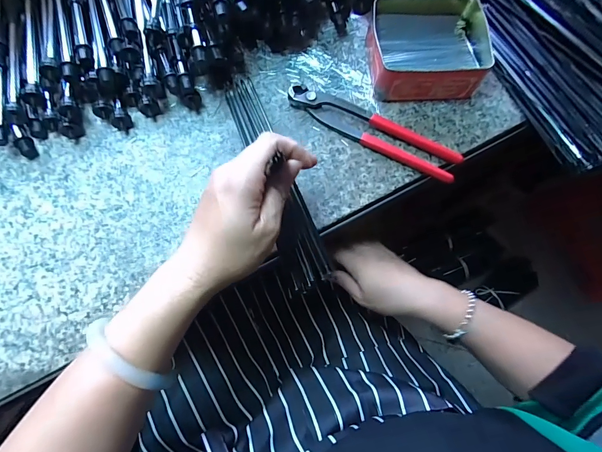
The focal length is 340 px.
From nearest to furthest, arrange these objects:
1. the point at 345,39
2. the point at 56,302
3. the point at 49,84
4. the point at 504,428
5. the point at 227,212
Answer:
1. the point at 227,212
2. the point at 504,428
3. the point at 56,302
4. the point at 49,84
5. the point at 345,39

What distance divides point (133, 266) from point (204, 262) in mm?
139

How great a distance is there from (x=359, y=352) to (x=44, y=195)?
0.392 m

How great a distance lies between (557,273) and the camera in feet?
4.570

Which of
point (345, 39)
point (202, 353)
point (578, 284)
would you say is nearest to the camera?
point (345, 39)

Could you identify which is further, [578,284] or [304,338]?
[578,284]

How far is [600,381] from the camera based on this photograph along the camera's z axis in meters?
0.294

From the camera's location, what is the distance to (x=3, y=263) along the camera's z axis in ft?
1.075

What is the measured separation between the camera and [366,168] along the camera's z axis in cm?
36.1

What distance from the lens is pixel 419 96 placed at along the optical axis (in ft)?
1.242

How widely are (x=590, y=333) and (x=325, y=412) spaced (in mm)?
1621

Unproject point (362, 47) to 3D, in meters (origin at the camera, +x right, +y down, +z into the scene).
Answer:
(0.074, -0.215, 0.406)

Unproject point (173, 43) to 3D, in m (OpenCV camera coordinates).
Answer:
(-0.132, -0.188, 0.353)

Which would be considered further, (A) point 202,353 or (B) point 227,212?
(A) point 202,353

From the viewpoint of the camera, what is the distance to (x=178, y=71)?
351 mm

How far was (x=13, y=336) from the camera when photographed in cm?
30.9

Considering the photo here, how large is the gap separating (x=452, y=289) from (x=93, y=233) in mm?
372

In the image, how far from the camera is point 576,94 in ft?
1.186

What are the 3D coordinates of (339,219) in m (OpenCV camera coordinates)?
(0.040, -0.007, 0.346)

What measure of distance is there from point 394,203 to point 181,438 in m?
0.799

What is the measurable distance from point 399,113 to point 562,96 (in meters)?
0.177

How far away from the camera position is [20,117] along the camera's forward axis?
34.3 cm

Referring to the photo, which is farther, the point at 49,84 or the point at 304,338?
the point at 304,338
